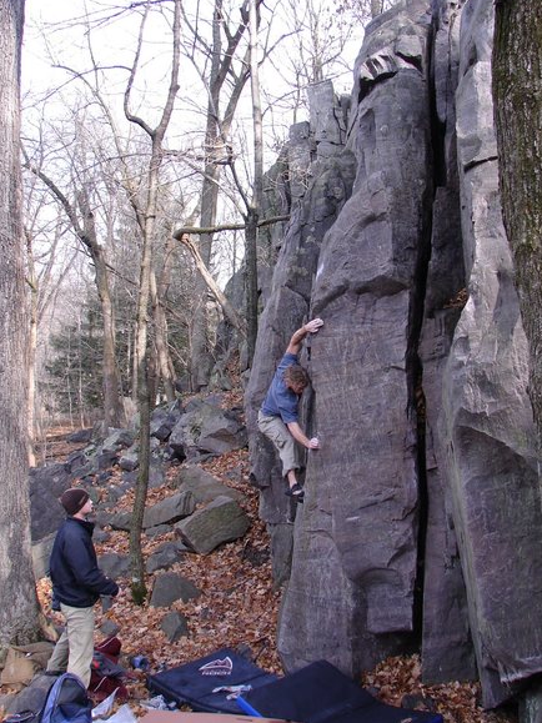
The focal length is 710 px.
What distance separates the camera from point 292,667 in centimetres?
768

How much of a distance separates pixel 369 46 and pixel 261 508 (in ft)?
21.7

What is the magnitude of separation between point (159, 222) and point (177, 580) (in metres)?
16.1

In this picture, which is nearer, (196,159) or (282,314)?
(282,314)

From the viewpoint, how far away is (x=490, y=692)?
6088mm

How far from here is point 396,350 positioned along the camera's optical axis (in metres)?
7.69

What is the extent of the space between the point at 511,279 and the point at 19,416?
5.76m

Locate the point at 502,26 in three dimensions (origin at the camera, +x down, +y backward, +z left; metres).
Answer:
(-1.76, -3.75, -1.22)

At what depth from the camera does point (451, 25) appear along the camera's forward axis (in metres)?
9.20

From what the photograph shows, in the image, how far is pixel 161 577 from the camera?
9.90 m

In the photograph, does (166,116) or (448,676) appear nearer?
(448,676)

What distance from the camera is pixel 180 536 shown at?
1119 cm

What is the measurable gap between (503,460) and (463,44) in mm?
4858

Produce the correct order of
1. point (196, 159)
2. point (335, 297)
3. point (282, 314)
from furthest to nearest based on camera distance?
1. point (196, 159)
2. point (282, 314)
3. point (335, 297)

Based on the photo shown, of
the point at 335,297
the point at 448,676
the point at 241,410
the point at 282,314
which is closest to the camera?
the point at 448,676

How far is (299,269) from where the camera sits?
991 cm

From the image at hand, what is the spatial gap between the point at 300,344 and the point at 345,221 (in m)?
1.59

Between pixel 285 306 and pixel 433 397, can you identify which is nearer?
pixel 433 397

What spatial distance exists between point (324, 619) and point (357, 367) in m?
2.75

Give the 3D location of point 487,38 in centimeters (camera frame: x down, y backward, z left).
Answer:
(-330, -725, -221)

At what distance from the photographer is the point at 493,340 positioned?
19.4 feet

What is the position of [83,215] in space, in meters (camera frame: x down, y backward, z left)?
(-4.17, -20.31, 5.36)

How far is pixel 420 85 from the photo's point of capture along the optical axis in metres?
8.82
